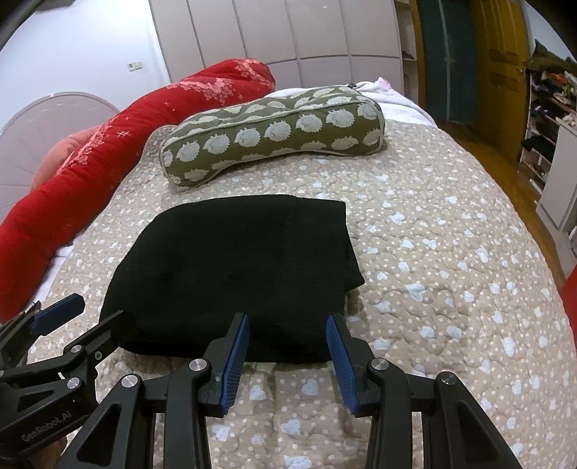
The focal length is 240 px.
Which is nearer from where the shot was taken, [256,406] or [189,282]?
[256,406]

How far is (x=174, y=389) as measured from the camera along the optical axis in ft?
0.185

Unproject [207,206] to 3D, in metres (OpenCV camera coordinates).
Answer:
(-0.080, -0.029, 0.222)

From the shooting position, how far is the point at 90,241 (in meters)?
0.355

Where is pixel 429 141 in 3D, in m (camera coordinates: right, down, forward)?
(0.303, -0.211, 0.417)

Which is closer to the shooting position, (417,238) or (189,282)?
(189,282)

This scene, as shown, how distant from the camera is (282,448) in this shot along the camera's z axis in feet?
0.342

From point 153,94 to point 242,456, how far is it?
2.913 ft

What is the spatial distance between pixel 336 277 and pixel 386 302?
5.6 cm

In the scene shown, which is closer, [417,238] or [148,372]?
[148,372]

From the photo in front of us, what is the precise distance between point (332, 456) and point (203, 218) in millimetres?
221

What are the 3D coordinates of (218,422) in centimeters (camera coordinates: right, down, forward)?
(-5.0, 13.2, 12.3)

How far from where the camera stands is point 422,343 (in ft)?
0.460

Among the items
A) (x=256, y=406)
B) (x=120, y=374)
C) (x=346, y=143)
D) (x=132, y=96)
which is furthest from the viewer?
(x=132, y=96)

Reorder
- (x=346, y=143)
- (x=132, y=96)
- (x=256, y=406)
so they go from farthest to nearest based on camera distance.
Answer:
(x=132, y=96) → (x=346, y=143) → (x=256, y=406)

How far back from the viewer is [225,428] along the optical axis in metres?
0.119

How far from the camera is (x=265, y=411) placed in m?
0.126

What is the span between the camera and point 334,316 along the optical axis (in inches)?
4.36

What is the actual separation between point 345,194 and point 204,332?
0.234m

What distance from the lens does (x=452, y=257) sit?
18.7 centimetres

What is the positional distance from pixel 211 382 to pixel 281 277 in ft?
0.334

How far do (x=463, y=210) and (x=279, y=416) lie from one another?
289mm

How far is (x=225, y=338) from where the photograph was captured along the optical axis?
0.092m
